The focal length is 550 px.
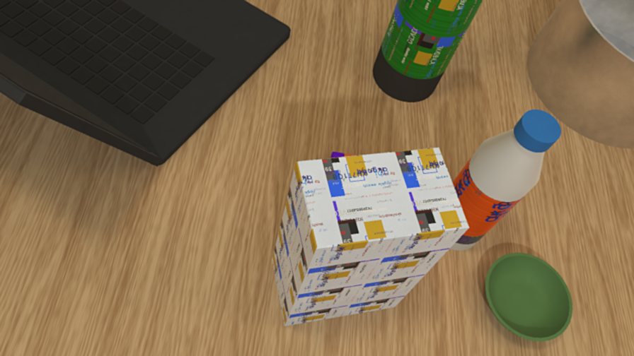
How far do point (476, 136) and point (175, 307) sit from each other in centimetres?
36.5

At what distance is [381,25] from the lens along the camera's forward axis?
67.3 cm

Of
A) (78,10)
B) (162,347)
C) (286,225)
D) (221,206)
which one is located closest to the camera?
(286,225)

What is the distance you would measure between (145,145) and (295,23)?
0.242 metres

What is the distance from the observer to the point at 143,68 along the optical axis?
0.565 m

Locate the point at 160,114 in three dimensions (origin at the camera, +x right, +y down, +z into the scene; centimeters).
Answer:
(-15.4, -6.3, 54.2)

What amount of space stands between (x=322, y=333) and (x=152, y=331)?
0.461 ft

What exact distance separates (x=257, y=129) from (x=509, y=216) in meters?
0.273

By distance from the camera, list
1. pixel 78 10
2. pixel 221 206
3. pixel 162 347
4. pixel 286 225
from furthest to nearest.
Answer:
1. pixel 78 10
2. pixel 221 206
3. pixel 162 347
4. pixel 286 225

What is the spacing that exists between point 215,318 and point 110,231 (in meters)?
0.122

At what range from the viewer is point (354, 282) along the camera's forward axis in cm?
39.9

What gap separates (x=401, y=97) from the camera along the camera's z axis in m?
0.612

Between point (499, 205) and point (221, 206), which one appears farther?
point (221, 206)

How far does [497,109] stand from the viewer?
634 mm

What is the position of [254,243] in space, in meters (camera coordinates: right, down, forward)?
(-0.057, 0.060, 0.502)

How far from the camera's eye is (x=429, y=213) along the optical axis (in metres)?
0.348

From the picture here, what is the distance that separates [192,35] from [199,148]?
140 millimetres

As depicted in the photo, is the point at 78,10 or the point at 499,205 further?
the point at 78,10

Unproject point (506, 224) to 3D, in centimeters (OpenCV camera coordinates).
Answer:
(19.2, 4.7, 55.7)

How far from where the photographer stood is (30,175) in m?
0.500

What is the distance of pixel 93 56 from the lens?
564mm

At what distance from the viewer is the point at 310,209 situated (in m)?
0.336

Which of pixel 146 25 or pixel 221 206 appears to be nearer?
pixel 221 206
